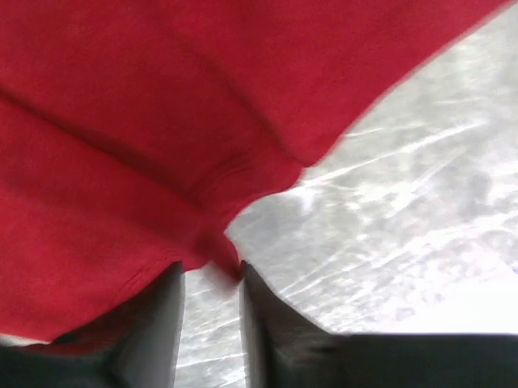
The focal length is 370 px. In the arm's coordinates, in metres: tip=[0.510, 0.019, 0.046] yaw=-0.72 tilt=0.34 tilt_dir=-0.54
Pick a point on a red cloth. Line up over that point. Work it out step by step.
Red cloth: at (96, 136)
Where the gripper would land: (203, 252)
Error right in the picture ≈ -0.029 m
Error up in the picture ≈ 0.054 m
Picture right, in the arm's axes = (cos(yaw), sin(yaw)) = (cos(-0.72), sin(-0.72)) = (0.752, -0.659)
Picture up, in the arm's axes = (-sin(yaw), cos(yaw)) = (0.659, 0.752)
Move = error right * picture right + error up * picture up = -0.029 * (0.752, -0.659) + 0.054 * (0.659, 0.752) = (0.014, 0.060) m
Goal = tip + move = (0.510, 0.019) + (0.014, 0.060) = (0.524, 0.079) m
Length of the move = sqrt(0.014^2 + 0.060^2) = 0.062 m
Lined up already (within 0.02 m)? 0.062 >= 0.02, so no
